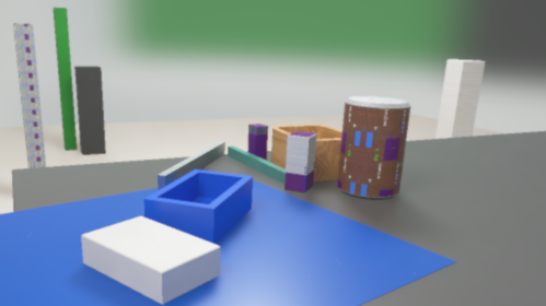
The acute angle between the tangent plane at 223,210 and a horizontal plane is 89 deg.
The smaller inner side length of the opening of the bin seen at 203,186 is 4.9 centimeters.
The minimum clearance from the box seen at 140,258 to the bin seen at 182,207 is 1.3 centimeters.
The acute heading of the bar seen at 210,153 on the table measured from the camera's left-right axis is 76 deg.
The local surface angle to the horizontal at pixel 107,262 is 90 deg.
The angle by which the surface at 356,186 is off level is 90 deg.
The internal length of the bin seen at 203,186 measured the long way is 9.2 centimeters.
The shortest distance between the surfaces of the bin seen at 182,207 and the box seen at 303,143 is 8.0 centimeters.
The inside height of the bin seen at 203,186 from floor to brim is 2.7 centimeters.
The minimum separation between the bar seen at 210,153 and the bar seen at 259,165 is 0.5 centimeters.
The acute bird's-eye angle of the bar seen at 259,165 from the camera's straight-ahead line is 32 deg.
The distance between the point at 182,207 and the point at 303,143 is 19.6 centimeters.
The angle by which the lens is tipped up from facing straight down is 77 deg.
